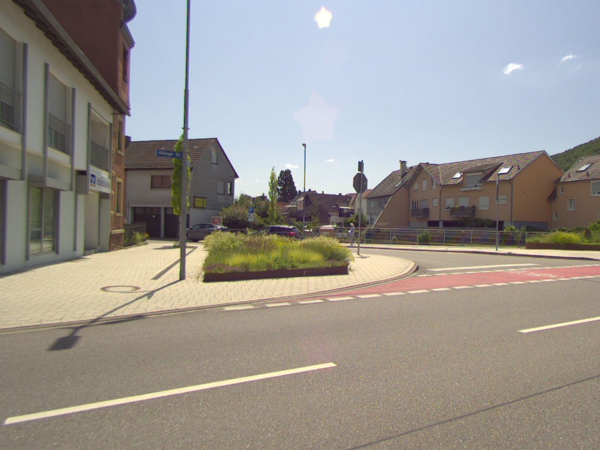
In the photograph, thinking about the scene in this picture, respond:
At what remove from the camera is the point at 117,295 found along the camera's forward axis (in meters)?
8.05

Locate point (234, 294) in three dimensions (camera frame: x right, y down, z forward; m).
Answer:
(-1.29, 1.33, 8.49)

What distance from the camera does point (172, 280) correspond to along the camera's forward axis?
1013cm

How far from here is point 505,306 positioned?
24.1 feet

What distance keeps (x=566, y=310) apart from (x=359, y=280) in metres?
4.60

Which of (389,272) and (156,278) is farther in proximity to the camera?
(389,272)

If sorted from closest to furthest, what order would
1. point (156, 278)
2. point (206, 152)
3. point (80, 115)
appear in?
point (156, 278) < point (80, 115) < point (206, 152)

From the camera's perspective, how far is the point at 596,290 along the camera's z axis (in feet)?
29.7

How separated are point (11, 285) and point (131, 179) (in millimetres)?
35672

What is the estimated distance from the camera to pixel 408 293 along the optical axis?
8752 millimetres

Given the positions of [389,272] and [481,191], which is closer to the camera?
[389,272]

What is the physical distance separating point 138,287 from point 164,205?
33853 millimetres

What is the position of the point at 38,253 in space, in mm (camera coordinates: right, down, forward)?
(-7624, 792, 12888)

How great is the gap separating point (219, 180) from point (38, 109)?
33.1 metres

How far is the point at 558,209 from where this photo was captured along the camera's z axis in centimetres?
4384

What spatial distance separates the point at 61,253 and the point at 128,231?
8797 mm

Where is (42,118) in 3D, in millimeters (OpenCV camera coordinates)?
(-6896, -2760, 11829)

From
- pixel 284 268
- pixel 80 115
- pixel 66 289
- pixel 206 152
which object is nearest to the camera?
pixel 66 289

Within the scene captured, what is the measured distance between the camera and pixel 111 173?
19.6 meters

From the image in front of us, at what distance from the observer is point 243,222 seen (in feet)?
132

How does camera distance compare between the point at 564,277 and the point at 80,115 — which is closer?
the point at 564,277

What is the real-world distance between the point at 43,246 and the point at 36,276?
14.8 ft

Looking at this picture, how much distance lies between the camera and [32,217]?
44.9ft
